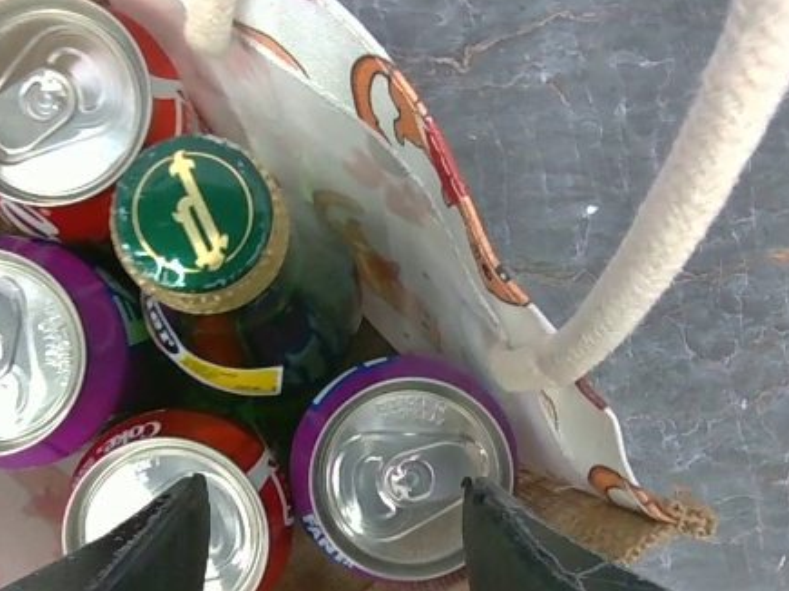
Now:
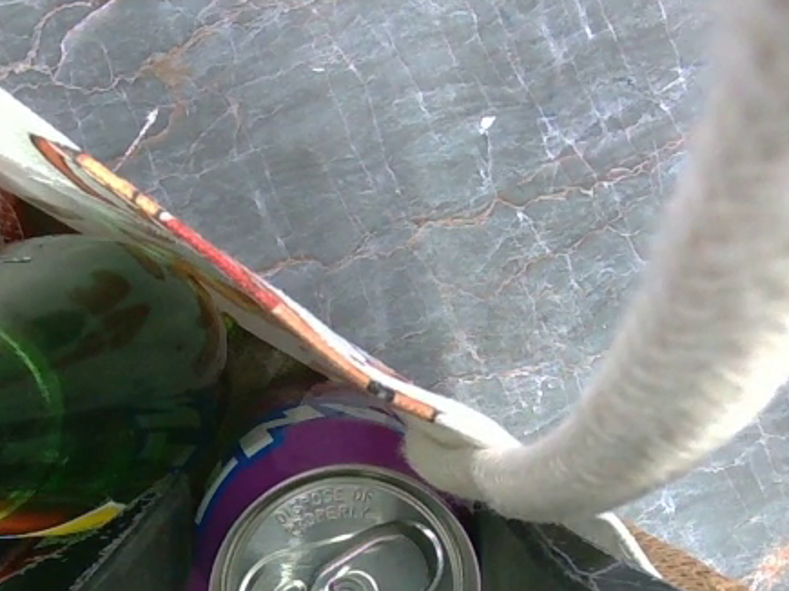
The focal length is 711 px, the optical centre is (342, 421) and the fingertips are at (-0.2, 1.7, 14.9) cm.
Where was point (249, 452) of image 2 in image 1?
[367, 364]
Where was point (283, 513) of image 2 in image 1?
[383, 405]
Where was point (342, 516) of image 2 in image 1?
[425, 418]
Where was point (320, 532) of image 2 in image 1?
[405, 425]
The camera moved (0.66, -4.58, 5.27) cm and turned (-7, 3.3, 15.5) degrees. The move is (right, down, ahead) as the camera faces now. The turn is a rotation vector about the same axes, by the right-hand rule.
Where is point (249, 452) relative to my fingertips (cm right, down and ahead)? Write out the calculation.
Match in image 1: (367, 364)
Lens distortion: small
With the camera's turn undone = (367, 364) rotated by (7, -3.3, -15.5) degrees = (298, 277)
Parallax in y = 277 − 452 = -175 px
Pixels from centre = 277 − 421 = -144 px
Depth = (focal length × move down − pixels from centre × move ahead) / parallax = (711 × (-4.58) − (-144) × 5.27) / (-175) = (-3256.38 − (-758.88)) / (-175) = -2497.5 / (-175) = 14.3 cm
Right of the camera = (x − centre x) × depth / focal length = (249 − 342) × 14.3 / 711 = -1.9 cm
Down from the camera = (y − centre y) × depth / focal length = (452 − 421) × 14.3 / 711 = 0.6 cm
From the fingertips = (right, down, depth) − fingertips = (-1.9, 0.6, 14.3) − (-0.2, 1.7, 14.9) = (-1.7, -1.1, -0.6) cm
Is that point where the fingertips would close? maybe
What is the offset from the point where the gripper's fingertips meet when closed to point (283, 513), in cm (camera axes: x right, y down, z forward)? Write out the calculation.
Match in image 1: (383, 405)
Lens distortion: small
With the camera's turn undone = (383, 405) rotated by (7, -3.3, -15.5) degrees = (325, 314)
Parallax in y = 314 − 513 = -199 px
Pixels from centre = 314 − 421 = -107 px
Depth = (focal length × move down − pixels from centre × move ahead) / parallax = (711 × (-4.58) − (-107) × 5.27) / (-199) = (-3256.38 − (-563.89)) / (-199) = -2692.49 / (-199) = 13.5 cm
Right of the camera = (x − centre x) × depth / focal length = (283 − 342) × 13.5 / 711 = -1.1 cm
Down from the camera = (y − centre y) × depth / focal length = (513 − 421) × 13.5 / 711 = 1.7 cm
From the fingertips = (right, down, depth) − fingertips = (-1.1, 1.7, 13.5) − (-0.2, 1.7, 14.9) = (-0.9, 0.0, -1.4) cm
Is that point where the fingertips would close? yes
